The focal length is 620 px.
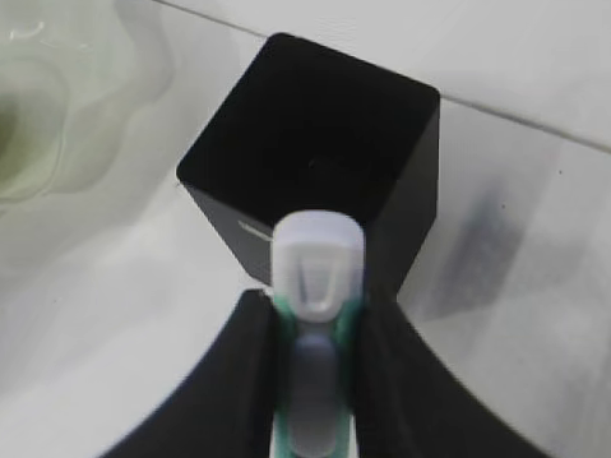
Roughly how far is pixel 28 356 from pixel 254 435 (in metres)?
0.278

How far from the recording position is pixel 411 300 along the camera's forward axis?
29.6cm

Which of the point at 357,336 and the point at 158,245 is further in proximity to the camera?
the point at 158,245

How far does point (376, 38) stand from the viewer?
359mm

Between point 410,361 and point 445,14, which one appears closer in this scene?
point 410,361

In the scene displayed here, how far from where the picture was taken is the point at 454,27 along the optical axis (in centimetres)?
35.1

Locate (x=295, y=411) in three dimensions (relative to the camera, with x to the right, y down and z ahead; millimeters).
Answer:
(-2, 32, 115)

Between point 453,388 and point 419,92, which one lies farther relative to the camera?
point 419,92

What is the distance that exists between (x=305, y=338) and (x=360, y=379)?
1.2 centimetres

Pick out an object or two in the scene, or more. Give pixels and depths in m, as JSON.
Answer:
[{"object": "black pen holder", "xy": [315, 149], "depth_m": 0.310}, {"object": "green-and-white knife", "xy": [318, 264], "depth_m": 0.109}]

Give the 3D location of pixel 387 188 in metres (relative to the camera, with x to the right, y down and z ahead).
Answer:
(0.028, -0.014, 0.211)

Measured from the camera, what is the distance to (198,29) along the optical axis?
1.276ft

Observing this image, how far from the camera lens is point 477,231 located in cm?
30.2

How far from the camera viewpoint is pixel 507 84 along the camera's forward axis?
330 millimetres

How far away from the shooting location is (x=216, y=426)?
7.6cm

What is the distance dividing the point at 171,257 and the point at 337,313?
23.2cm

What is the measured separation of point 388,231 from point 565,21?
0.197 meters

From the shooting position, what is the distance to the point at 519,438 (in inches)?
2.83
